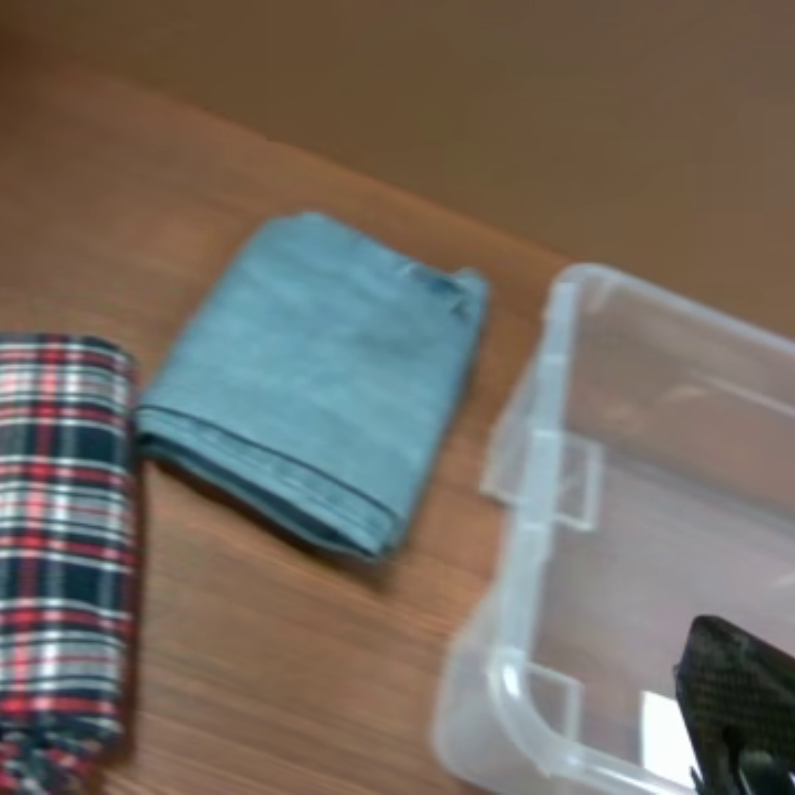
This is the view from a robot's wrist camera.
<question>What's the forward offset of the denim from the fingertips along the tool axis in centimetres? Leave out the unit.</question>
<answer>30.8</answer>
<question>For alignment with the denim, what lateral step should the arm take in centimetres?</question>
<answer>left 2.3</answer>
